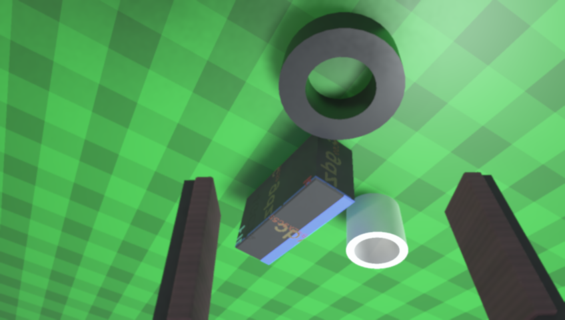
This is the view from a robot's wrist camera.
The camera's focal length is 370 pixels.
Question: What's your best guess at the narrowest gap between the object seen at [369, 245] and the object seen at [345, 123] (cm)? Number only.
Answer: 5.9

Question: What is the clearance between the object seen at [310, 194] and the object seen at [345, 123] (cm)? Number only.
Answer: 0.7

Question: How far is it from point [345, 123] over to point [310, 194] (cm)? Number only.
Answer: 3.9

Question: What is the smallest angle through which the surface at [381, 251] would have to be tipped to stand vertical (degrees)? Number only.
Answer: 1

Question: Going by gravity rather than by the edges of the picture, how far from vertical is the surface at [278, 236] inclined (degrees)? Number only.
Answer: 90

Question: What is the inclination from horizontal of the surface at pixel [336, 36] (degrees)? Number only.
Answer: 0

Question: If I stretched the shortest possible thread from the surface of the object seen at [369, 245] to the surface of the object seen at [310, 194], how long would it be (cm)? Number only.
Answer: 2.8

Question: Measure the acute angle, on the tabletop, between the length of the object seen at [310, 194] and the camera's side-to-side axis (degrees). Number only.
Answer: 54

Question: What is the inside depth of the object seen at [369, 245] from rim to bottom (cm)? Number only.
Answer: 2.7

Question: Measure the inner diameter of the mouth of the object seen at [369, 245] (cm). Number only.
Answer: 2.7

